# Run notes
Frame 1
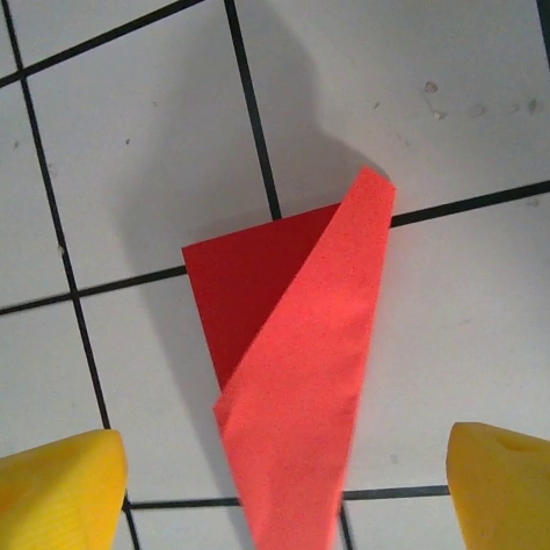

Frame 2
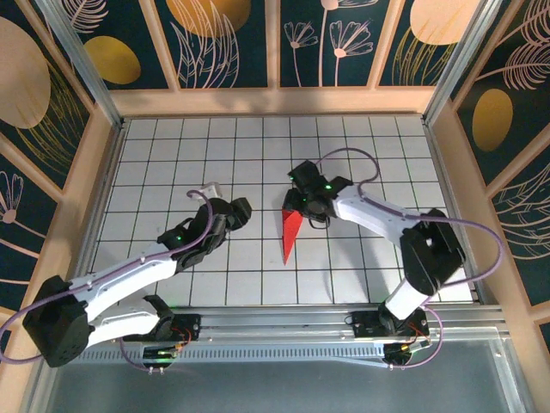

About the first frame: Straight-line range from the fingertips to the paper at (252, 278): 0.090 m.
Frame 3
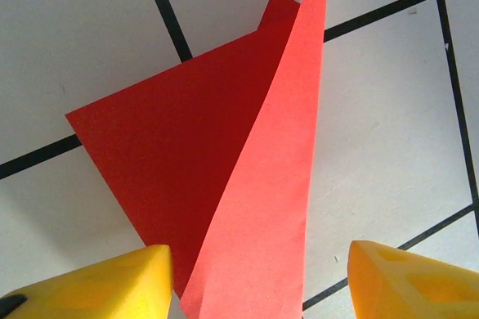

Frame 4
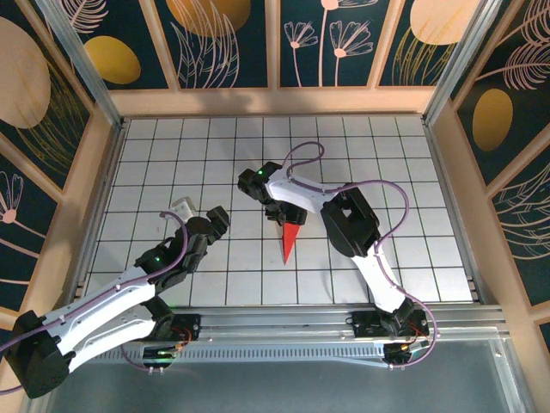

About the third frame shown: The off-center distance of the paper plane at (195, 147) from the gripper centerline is 0.020 m to the left.
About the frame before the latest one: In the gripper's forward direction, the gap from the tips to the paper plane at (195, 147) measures 0.024 m.
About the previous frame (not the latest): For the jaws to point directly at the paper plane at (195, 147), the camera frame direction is up.
